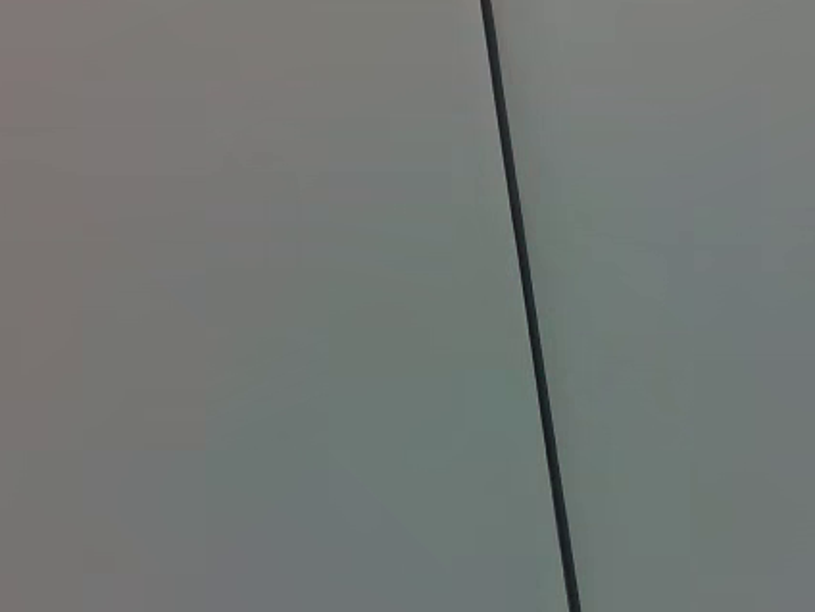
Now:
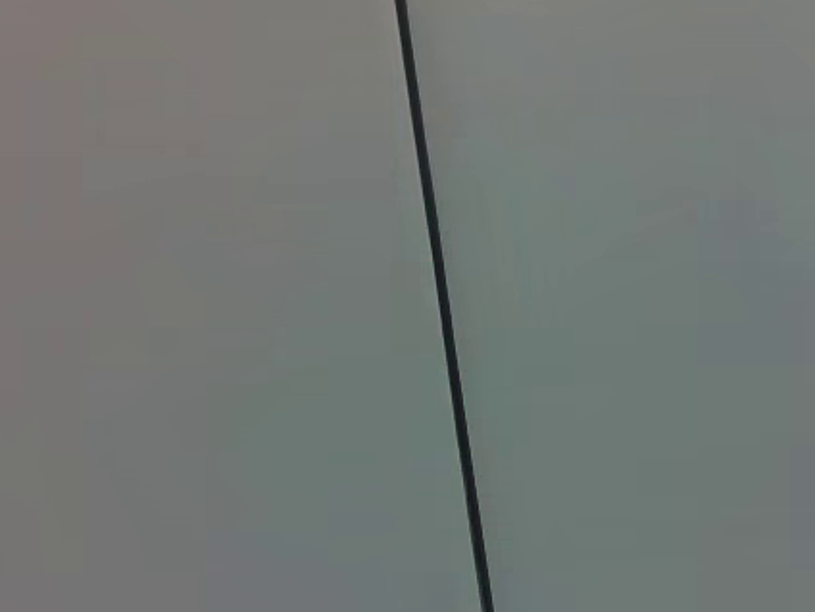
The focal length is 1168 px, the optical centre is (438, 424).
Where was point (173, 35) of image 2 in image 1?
[278, 68]
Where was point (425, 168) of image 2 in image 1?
[518, 192]
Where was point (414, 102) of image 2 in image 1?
[506, 129]
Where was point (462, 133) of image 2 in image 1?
[553, 158]
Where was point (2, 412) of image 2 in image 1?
[119, 429]
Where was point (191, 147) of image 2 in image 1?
[294, 175]
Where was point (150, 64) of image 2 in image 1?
[256, 96]
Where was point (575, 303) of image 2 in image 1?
[665, 322]
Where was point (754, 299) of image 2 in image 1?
out of view
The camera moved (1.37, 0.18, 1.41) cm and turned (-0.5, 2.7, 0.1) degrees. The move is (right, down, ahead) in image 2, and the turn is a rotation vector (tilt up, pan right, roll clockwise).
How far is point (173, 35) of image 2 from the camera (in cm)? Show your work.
Same point in image 1: (278, 68)
Lens distortion: small
Without the rotation = (278, 68) rotated by (0.5, -2.7, -0.1) degrees = (220, 54)
Shift in x = 220 - 173 = 47 px
Pixels from centre = 220 - 438 = -218 px
Depth = (focal length · move right - pixels from centre · move ahead) / shift = (1168 · 1.37 - (-218) · 1.41) / 47 = (1600.16 - (-307.38)) / 47 = 1907.54 / 47 = 40.6 cm
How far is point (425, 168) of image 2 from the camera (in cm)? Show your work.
Same point in image 1: (518, 192)
Lens distortion: small
Without the rotation = (518, 192) rotated by (0.5, -2.7, -0.1) degrees = (463, 182)
Shift in x = 463 - 425 = 38 px
Pixels from centre = 463 - 438 = 25 px
Depth = (focal length · move right - pixels from centre · move ahead) / shift = (1168 · 1.37 - 25 · 1.41) / 38 = (1600.16 - 35.25) / 38 = 1564.91 / 38 = 41.2 cm
